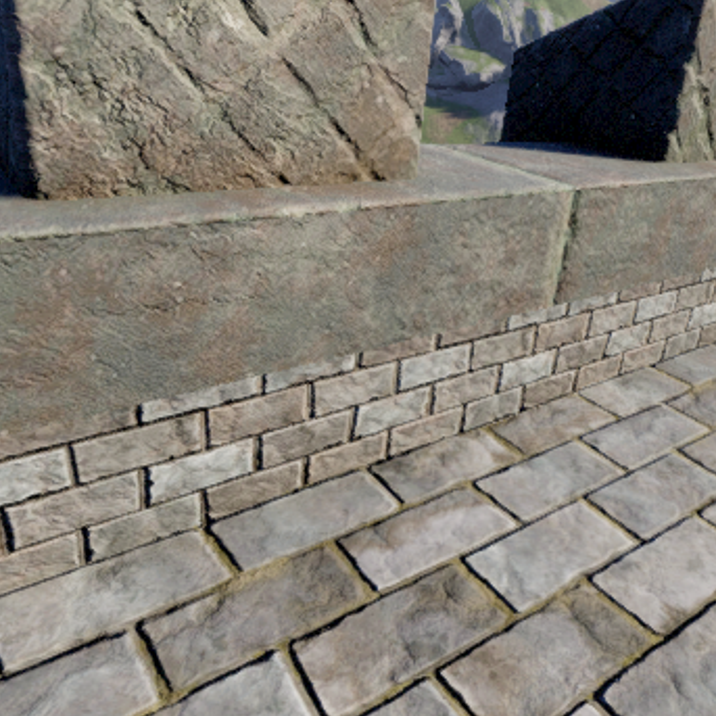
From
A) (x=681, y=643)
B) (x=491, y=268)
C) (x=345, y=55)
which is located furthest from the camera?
(x=491, y=268)

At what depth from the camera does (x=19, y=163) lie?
1.82m

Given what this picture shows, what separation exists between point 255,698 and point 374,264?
1289 mm

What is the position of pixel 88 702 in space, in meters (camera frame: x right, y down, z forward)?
(-0.64, 0.82, 1.73)

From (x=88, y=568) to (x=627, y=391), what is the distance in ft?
8.23

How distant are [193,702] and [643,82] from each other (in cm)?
341

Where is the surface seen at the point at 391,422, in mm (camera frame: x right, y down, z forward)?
(140, 240, 2627)

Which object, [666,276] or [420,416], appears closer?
[420,416]

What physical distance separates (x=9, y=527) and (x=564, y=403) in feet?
7.68

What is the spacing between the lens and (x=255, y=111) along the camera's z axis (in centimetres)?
206

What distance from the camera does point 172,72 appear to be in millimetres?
1880

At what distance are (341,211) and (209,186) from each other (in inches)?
16.5

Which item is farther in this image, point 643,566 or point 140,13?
point 643,566

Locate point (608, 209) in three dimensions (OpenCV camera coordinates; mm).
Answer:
(1103, -656, 2811)

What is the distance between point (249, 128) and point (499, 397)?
159 centimetres

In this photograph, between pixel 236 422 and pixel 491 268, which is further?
pixel 491 268

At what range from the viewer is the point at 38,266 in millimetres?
1660

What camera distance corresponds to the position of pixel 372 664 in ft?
6.21

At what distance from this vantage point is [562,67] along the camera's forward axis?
375cm

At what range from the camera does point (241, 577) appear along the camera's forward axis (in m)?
2.14

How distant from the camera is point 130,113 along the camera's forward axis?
6.14ft

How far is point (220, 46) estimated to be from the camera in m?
1.92

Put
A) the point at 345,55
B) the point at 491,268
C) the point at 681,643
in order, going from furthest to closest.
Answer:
1. the point at 491,268
2. the point at 345,55
3. the point at 681,643
